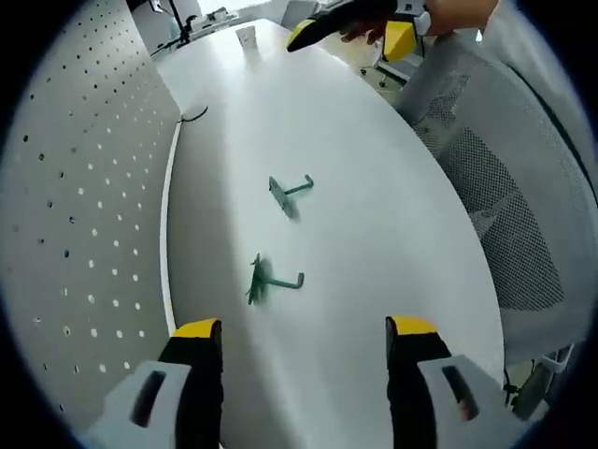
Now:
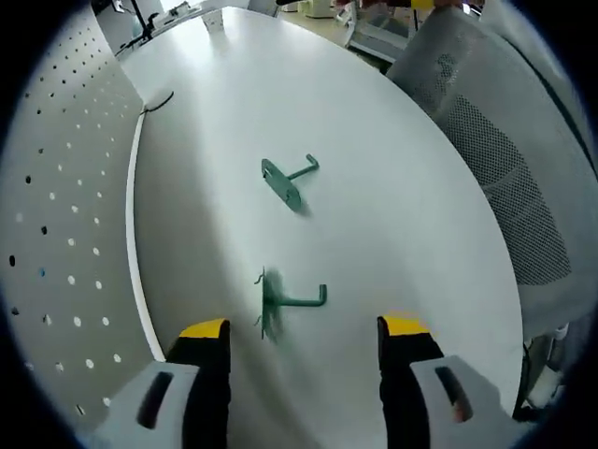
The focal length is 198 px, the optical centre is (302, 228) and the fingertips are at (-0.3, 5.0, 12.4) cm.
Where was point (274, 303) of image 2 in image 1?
[262, 281]
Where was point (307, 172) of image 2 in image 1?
[303, 189]
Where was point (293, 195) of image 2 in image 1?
[289, 206]
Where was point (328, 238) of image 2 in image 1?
[312, 240]
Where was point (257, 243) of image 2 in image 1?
[258, 237]
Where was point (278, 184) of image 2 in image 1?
[279, 197]
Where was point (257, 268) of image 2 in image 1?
[254, 254]
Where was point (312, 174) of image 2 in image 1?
[307, 190]
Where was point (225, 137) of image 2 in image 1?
[246, 153]
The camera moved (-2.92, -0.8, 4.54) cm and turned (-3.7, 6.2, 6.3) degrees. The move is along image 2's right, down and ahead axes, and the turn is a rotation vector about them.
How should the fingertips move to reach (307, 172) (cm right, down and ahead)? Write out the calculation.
Match in image 1: (303, 189)
Lens distortion: small
With the camera's turn undone = (303, 189) rotated by (3.7, -6.2, -6.3) degrees = (276, 177)
Shift in x = 276 - 307 = -31 px
Pixels from centre = 276 - 302 = -26 px
Depth = (focal length * move right - pixels from centre * move ahead) / shift = (198 * (-2.92) - (-26) * 4.54) / (-31) = (-578.16 - (-118.04)) / (-31) = -460.12 / (-31) = 14.8 cm
Right of the camera = (x - centre x) * depth / focal length = (307 - 302) * 14.8 / 198 = 0.4 cm
Down from the camera = (y - centre y) * depth / focal length = (172 - 228) * 14.8 / 198 = -4.2 cm
From the fingertips = (right, down, depth) - fingertips = (0.4, -4.2, 14.8) - (-0.3, 5.0, 12.4) = (0.7, -9.2, 2.4) cm
If I closed now, would that point be between the fingertips? no
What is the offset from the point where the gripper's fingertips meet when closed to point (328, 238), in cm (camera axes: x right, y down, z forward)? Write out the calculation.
Match in image 1: (312, 240)
Lens distortion: small
With the camera's turn undone = (312, 240) rotated by (3.7, -6.2, -6.3) degrees = (291, 227)
Shift in x = 291 - 328 = -37 px
Pixels from centre = 291 - 302 = -11 px
Depth = (focal length * move right - pixels from centre * move ahead) / shift = (198 * (-2.92) - (-11) * 4.54) / (-37) = (-578.16 - (-49.94)) / (-37) = -528.22 / (-37) = 14.3 cm
Right of the camera = (x - centre x) * depth / focal length = (328 - 302) * 14.3 / 198 = 1.9 cm
Down from the camera = (y - centre y) * depth / focal length = (238 - 228) * 14.3 / 198 = 0.7 cm
From the fingertips = (right, down, depth) - fingertips = (1.9, 0.7, 14.3) - (-0.3, 5.0, 12.4) = (2.2, -4.3, 1.9) cm
If I closed now, would that point be between the fingertips? no
